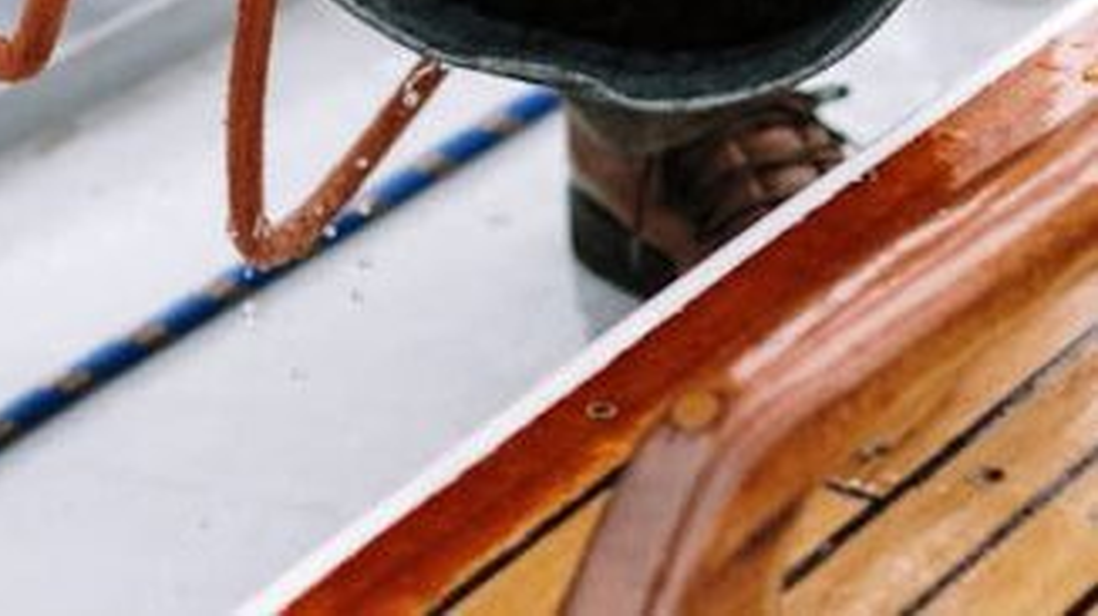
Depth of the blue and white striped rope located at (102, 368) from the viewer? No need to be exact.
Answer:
Approximately 216 cm.
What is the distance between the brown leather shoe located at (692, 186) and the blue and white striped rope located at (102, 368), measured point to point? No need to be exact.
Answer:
26 cm
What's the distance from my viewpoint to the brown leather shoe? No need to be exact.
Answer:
About 212 cm from the camera.
